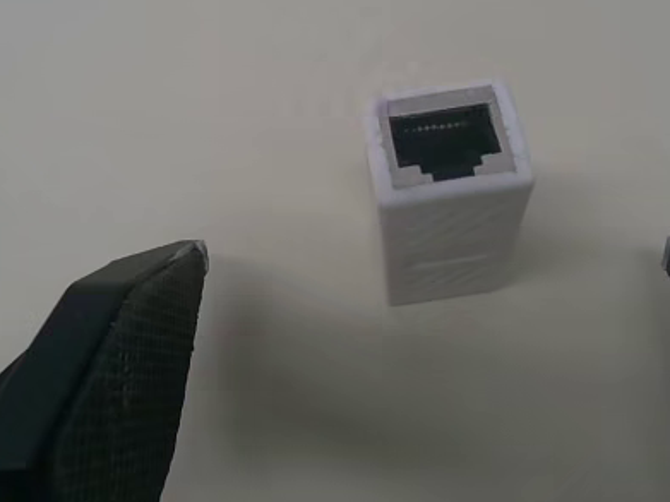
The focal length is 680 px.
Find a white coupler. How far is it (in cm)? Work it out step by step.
Position in the image: (449, 191)
Edge pixels: (378, 202), (534, 181)
Apparent span = √((534 - 378)² + (202 - 181)²) = 157 px
Physical span ≈ 2.1 cm
Distance from the camera = focal length · physical span / apparent span = 680 · 2.1 / 157 = 9.1 cm
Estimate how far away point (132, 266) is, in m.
0.084
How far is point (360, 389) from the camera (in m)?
0.109
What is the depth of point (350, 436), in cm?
10.5
